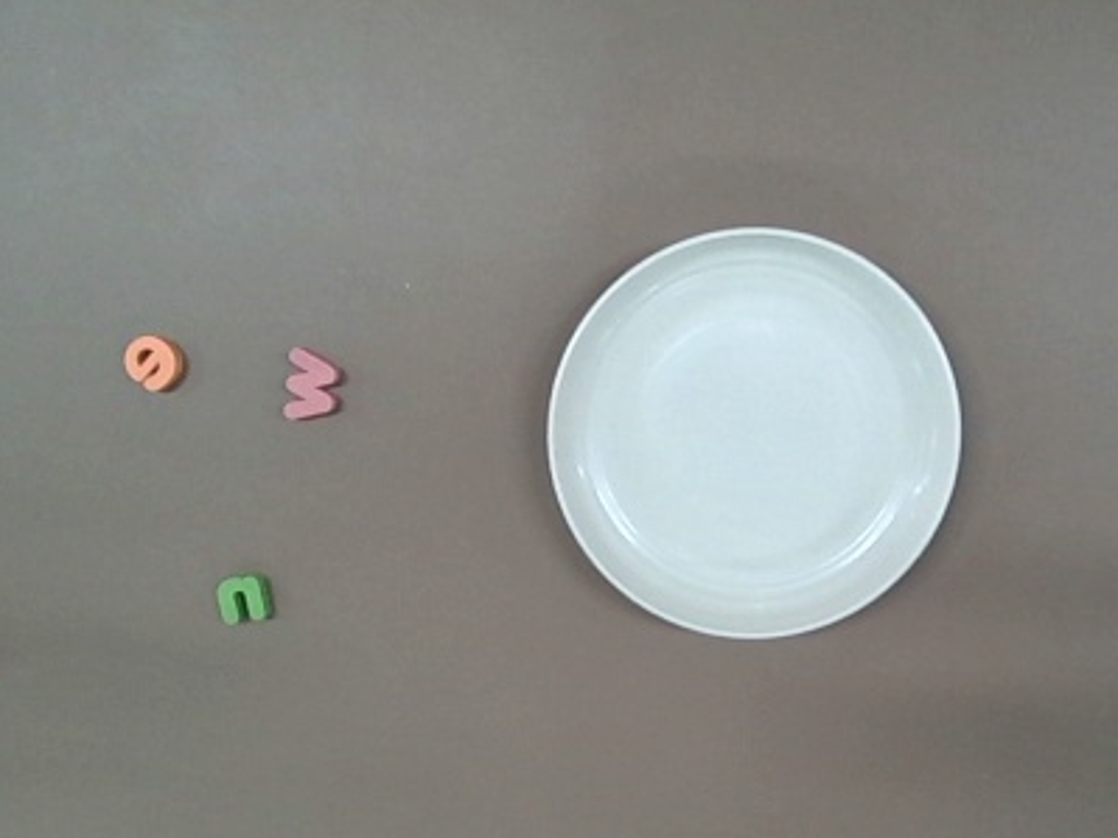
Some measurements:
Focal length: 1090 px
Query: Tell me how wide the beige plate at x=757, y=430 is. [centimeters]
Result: around 19.9 cm
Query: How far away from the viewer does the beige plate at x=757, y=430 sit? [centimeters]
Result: around 54.0 cm
